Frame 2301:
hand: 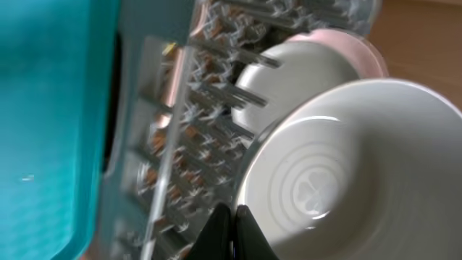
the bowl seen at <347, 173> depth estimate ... 0.138 metres
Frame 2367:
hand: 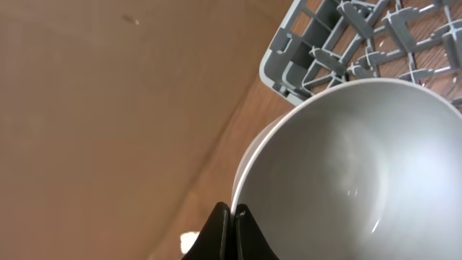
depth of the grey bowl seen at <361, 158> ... 0.138 metres
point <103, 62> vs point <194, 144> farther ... point <194, 144>
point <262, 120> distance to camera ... 0.441 metres
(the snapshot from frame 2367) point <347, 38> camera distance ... 0.321 metres
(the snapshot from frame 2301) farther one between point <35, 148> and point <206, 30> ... point <206, 30>
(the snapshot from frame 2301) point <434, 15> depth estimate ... 0.643 metres
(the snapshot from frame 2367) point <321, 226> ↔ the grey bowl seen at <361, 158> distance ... 0.047 metres
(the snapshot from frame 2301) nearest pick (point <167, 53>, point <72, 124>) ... point <167, 53>
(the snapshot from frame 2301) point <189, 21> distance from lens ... 0.157 metres
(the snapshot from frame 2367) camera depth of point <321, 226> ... 0.140 metres
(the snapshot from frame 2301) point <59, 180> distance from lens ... 0.235 metres
